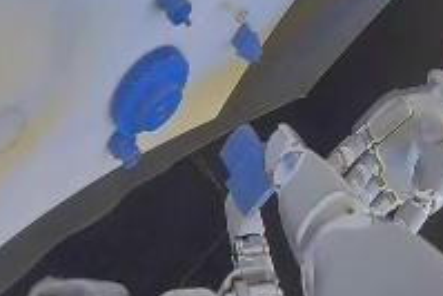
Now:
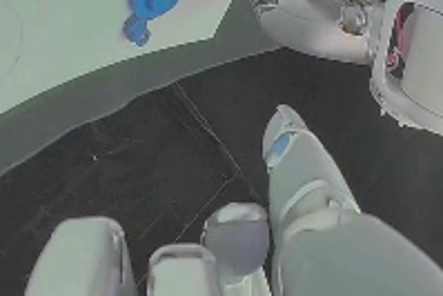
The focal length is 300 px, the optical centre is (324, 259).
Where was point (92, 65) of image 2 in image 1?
[74, 187]
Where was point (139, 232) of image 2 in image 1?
[134, 286]
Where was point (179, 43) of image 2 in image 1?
[177, 135]
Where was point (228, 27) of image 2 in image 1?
[233, 102]
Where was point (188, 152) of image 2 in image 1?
[186, 200]
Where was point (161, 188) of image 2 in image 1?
[157, 239]
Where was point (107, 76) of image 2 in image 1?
[95, 188]
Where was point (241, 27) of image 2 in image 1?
[248, 98]
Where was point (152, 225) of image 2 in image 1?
[148, 279]
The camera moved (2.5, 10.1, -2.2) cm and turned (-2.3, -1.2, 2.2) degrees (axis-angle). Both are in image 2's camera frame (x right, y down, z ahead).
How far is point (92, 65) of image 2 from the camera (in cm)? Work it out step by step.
Match in image 1: (74, 187)
Lens distortion: too large to triangulate
Estimated depth ≈ 20.9 cm
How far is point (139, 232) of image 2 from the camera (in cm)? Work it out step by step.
Match in image 1: (134, 286)
Lens distortion: too large to triangulate
Estimated depth ≈ 68.6 cm
